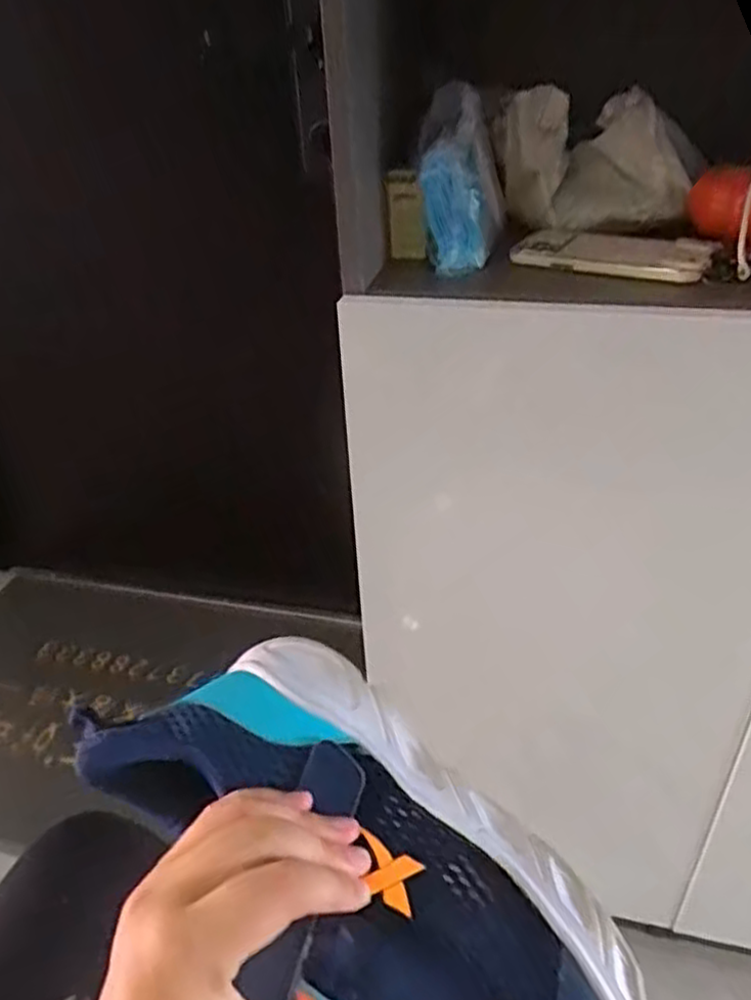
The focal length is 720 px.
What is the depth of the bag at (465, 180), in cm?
54.9
